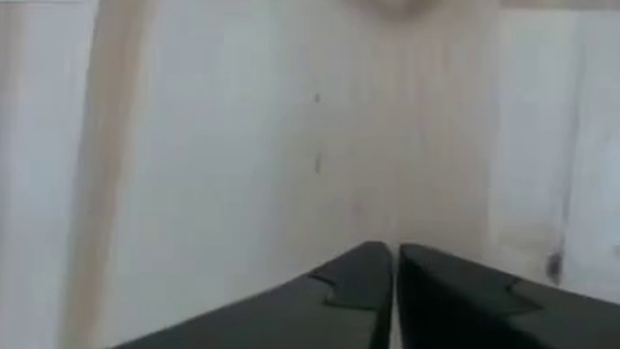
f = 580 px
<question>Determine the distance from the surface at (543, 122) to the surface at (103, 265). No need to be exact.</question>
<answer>My estimate is 9 centimeters.</answer>
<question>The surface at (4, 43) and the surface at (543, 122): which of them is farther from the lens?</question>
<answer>The surface at (4, 43) is deeper.</answer>
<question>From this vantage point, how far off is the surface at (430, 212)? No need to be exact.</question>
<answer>Maybe 11 centimeters.</answer>
